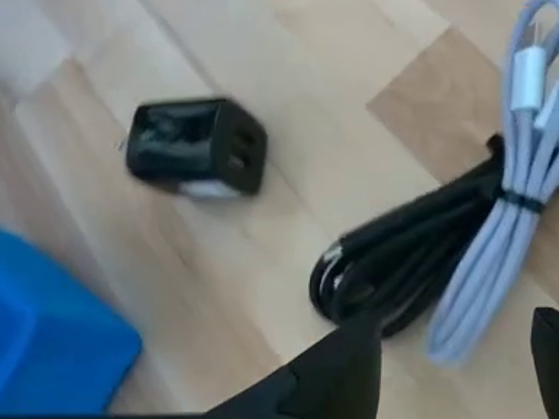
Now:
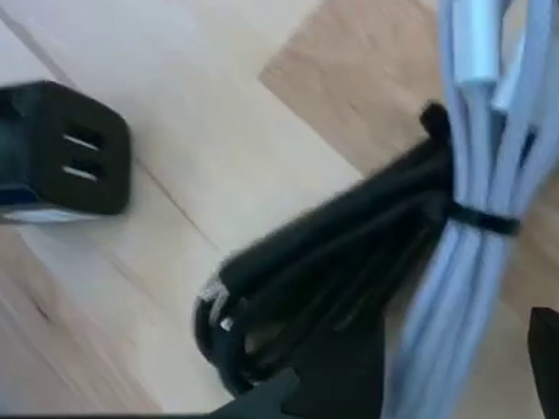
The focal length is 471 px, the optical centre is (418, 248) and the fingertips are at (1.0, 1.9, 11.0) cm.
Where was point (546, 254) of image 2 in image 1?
out of view
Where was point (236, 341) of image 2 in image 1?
[341, 294]
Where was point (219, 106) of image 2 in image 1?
[335, 125]
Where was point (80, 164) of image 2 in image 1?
[238, 156]
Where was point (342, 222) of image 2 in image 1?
[423, 214]
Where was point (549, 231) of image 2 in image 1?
out of view
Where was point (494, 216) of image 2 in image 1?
[528, 198]
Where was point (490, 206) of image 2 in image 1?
[525, 190]
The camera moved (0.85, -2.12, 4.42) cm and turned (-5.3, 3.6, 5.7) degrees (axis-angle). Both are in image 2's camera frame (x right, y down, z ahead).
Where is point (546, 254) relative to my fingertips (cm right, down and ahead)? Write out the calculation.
In image 1: out of view, so can't triangulate
Depth: about 11.9 cm
Right of the camera = (x - centre x) * depth / focal length = (546 - 418) * 11.9 / 471 = 3.2 cm
Down from the camera = (y - centre y) * depth / focal length = (254 - 248) * 11.9 / 471 = 0.2 cm
From the fingertips = (right, down, depth) - fingertips = (3.2, 0.2, 11.9) - (1.0, 1.9, 11.0) = (2.2, -1.7, 0.9) cm
Between the fingers? maybe
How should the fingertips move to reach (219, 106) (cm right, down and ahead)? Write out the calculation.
In image 1: (335, 125)
Lens distortion: small
With the camera's turn undone = (335, 125) rotated by (5.3, -3.6, -5.7) degrees = (287, 86)
Disparity in x = 287 - 219 = 68 px
Pixels from centre = 287 - 418 = -131 px
Depth = (focal length * move right - pixels from centre * move ahead) / disparity = (471 * 0.85 - (-131) * 4.42) / 68 = (400.35 - (-579.02)) / 68 = 979.37 / 68 = 14.4 cm
Right of the camera = (x - centre x) * depth / focal length = (219 - 418) * 14.4 / 471 = -6.1 cm
Down from the camera = (y - centre y) * depth / focal length = (106 - 248) * 14.4 / 471 = -4.3 cm
From the fingertips = (right, down, depth) - fingertips = (-6.1, -4.3, 14.4) - (1.0, 1.9, 11.0) = (-7.1, -6.2, 3.4) cm
Between the fingers? no
